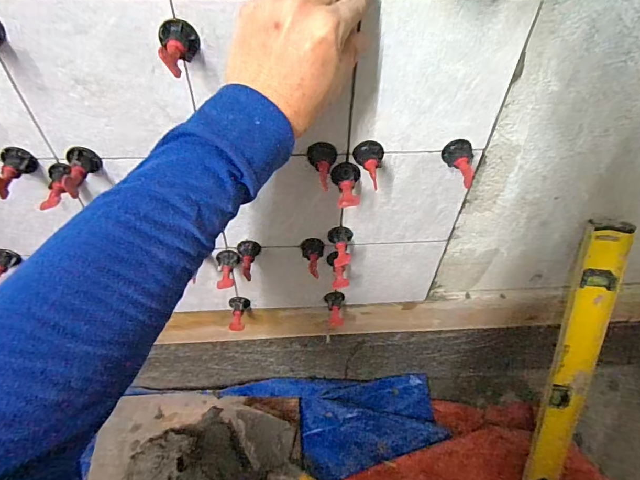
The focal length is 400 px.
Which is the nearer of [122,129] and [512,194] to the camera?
[122,129]

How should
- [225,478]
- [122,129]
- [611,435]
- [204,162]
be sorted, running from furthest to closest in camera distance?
[611,435]
[225,478]
[122,129]
[204,162]

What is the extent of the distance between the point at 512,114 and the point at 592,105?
89 millimetres

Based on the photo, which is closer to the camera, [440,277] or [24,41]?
[24,41]

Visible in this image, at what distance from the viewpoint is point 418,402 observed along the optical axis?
2.973ft

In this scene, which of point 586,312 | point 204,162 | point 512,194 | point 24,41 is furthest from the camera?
point 586,312

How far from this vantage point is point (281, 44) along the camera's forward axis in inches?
10.47

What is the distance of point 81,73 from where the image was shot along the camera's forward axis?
35.0 centimetres

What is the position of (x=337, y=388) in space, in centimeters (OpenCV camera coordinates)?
(3.9, 33.6, 90.8)

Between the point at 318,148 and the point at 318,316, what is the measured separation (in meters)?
0.328

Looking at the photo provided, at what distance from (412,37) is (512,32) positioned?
0.291ft

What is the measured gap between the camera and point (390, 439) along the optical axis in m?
0.876

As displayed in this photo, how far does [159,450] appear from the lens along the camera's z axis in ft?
2.562

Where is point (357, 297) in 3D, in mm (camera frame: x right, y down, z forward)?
(59, 91, 637)

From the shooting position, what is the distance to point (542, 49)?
38.3 cm

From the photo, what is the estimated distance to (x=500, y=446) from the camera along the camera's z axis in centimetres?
82.4

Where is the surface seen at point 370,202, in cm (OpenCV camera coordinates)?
(6.1, -4.6, 49.1)

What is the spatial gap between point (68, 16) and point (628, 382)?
48.33 inches

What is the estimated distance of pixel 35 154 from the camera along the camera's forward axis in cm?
40.7

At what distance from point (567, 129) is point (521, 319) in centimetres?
40.2

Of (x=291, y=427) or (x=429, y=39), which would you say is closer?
(x=429, y=39)

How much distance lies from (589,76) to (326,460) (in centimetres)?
81.9

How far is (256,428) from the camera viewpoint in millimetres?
833
